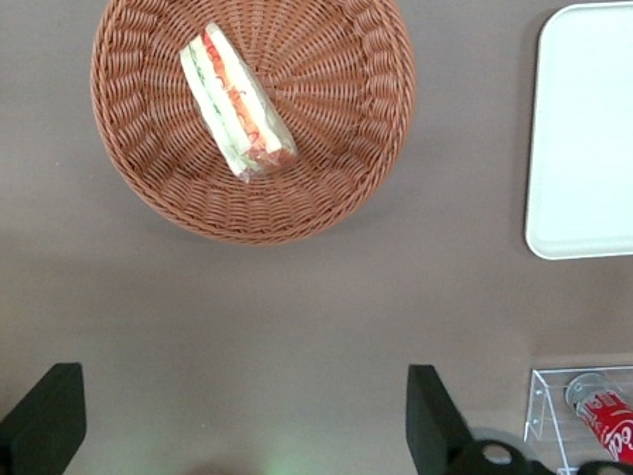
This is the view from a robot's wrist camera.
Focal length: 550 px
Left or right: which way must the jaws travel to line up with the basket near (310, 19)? right
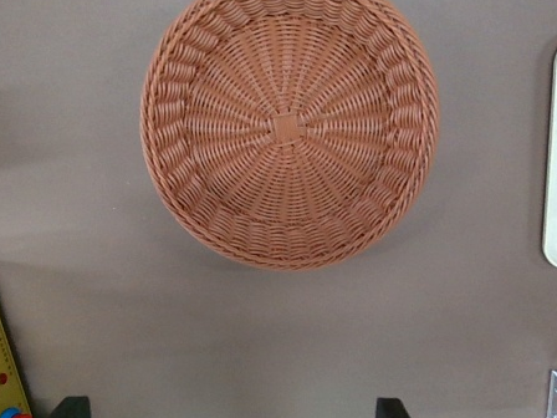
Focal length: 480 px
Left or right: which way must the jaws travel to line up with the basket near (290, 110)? right
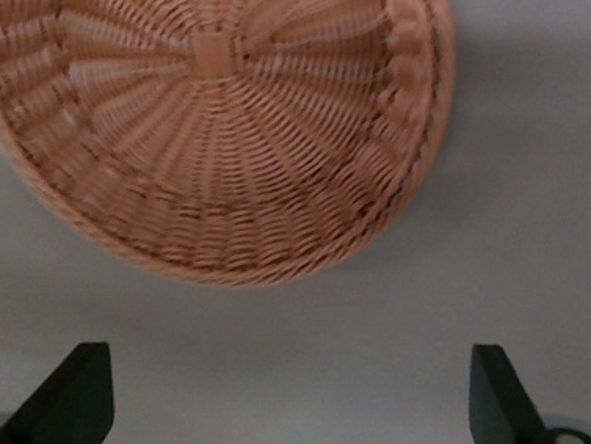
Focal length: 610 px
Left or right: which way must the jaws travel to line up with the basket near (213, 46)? left
